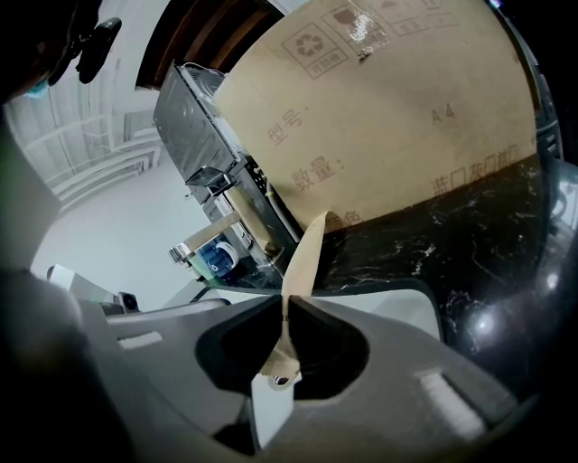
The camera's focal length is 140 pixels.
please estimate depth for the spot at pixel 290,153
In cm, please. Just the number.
17.7

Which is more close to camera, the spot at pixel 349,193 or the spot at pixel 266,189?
spot at pixel 349,193

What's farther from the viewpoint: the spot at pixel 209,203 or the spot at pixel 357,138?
spot at pixel 209,203

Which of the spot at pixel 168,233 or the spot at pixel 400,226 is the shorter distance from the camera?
spot at pixel 400,226

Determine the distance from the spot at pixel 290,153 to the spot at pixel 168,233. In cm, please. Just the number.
232.8

